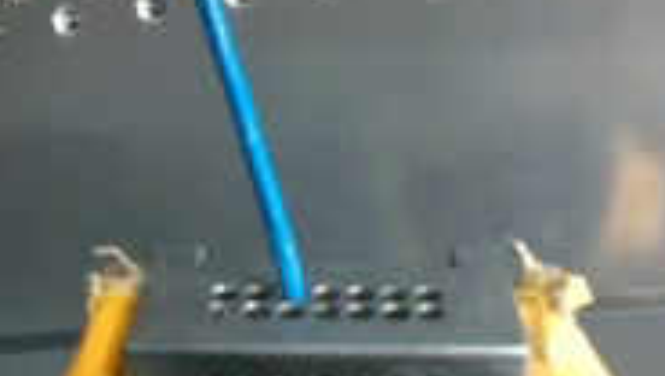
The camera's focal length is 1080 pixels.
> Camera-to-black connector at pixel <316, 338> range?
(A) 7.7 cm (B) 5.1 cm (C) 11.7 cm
C
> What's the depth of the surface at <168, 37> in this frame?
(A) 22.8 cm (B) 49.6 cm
A
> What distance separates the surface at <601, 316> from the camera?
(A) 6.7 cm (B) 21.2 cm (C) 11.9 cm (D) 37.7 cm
B
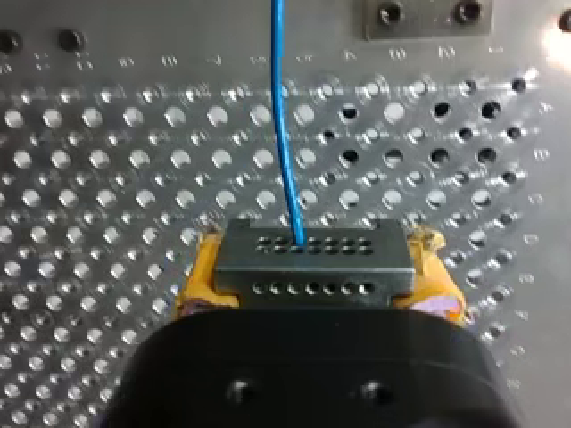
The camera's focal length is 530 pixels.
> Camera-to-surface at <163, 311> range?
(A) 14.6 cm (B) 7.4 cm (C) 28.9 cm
C
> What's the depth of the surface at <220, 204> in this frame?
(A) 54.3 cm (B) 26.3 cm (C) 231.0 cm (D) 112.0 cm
B
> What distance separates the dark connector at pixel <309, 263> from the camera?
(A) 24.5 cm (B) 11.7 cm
B
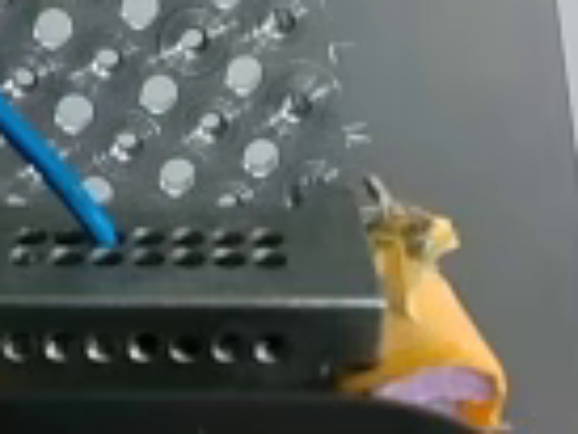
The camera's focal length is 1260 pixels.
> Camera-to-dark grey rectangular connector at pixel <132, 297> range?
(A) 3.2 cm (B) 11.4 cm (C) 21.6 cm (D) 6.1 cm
B
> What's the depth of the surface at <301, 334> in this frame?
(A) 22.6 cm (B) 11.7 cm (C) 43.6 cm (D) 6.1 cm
B
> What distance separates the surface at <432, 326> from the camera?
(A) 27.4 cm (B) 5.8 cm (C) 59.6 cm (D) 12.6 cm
D
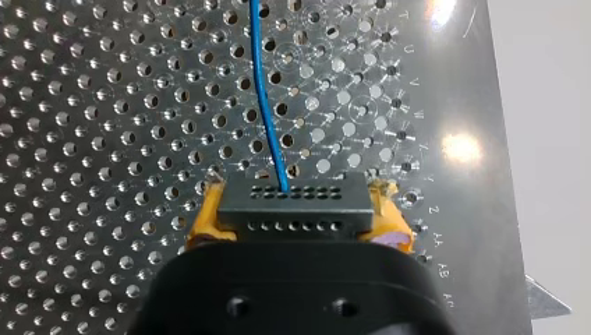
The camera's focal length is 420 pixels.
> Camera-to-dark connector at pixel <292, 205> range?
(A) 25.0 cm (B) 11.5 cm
B
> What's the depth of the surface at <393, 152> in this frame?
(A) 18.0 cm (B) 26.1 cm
B
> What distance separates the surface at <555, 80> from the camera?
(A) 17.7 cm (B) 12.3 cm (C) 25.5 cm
C
